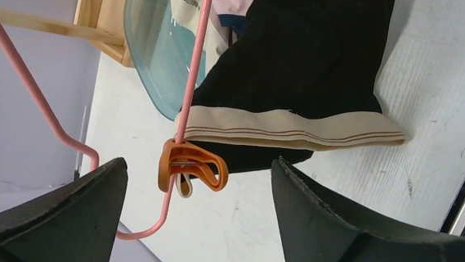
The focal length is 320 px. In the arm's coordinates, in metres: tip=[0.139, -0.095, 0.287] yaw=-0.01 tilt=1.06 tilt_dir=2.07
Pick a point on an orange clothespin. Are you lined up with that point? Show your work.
Orange clothespin: pixel (184, 158)
Going straight down, the gripper lands at: (317, 149)
Gap right in the image ≈ -0.028 m
Gap up in the image ≈ 0.000 m
Image right, in the arm's axes = (cos(yaw), sin(yaw)) = (cos(-0.01), sin(-0.01)) = (1.000, -0.010)
Image up, in the arm's axes = (-sin(yaw), cos(yaw)) = (0.010, 1.000)
Move = gap right * image right + gap up * image up = -0.028 * (1.000, -0.010) + 0.000 * (0.010, 1.000) = (-0.028, 0.000) m
Target = tip + move = (0.139, -0.095) + (-0.028, 0.000) = (0.111, -0.095) m
Length of the move = sqrt((-0.028)^2 + 0.000^2) = 0.028 m
Lined up (within 0.02 m)? 0.028 >= 0.02, so no
